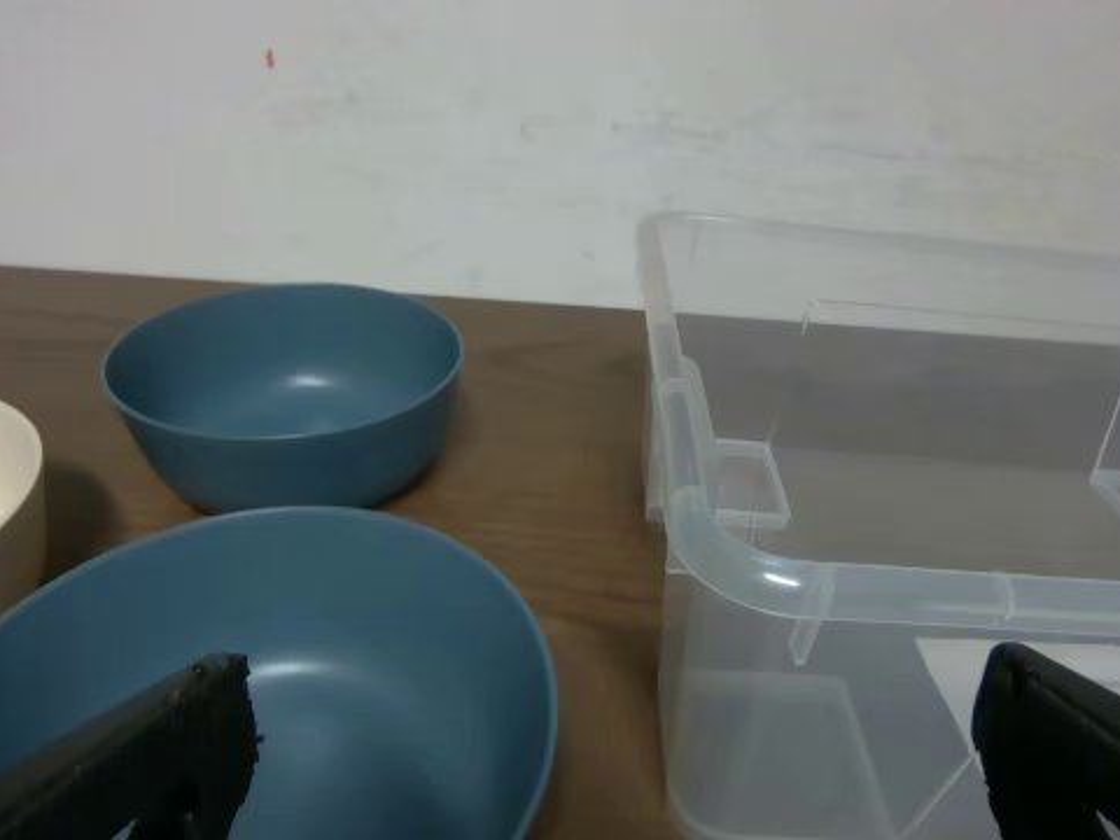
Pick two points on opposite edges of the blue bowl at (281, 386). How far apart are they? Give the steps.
Real size ≈ 15.2 cm
Edge pixels: (116, 403), (452, 391)
Size in pixels = √((452 − 116)² + (403 − 391)²) = 336 px
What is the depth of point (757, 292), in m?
0.391
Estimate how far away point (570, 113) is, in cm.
53.2
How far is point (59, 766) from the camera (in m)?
0.065
